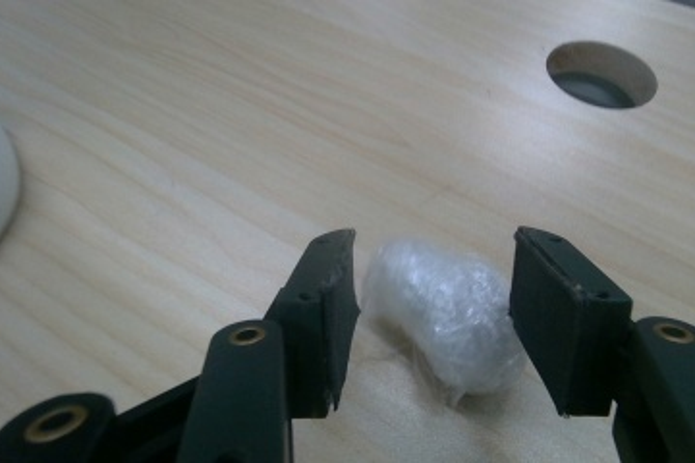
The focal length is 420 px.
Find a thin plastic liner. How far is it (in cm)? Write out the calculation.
Position in the image: (437, 292)
Opposite edges: (389, 243), (512, 381)
Size in the image = sqrt((512 - 389)^2 + (381 - 243)^2) = 185 px
Actual size: about 5.0 cm
Depth = focal length * actual size / size in the image = 420 * 5.0 / 185 = 11.4 cm
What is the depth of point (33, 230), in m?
0.141
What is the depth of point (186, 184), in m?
0.154
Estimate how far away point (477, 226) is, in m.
0.148
